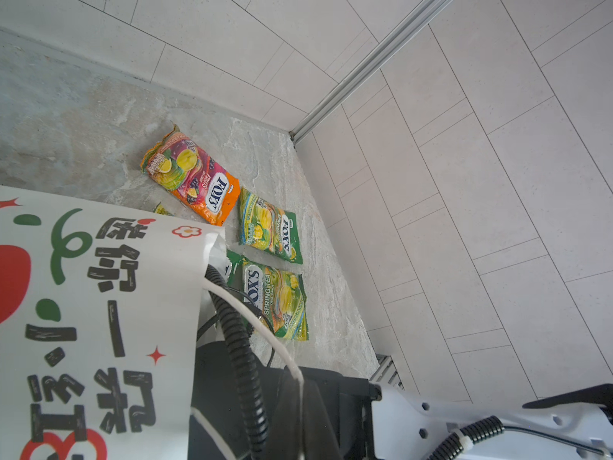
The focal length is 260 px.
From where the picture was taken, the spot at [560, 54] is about 0.559 metres away.
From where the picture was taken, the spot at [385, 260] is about 0.782 metres away.
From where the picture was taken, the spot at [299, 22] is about 0.568 metres away.
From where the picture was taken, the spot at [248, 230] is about 0.539 metres away.
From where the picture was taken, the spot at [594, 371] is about 0.542 metres away.
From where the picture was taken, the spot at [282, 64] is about 0.645 metres away.
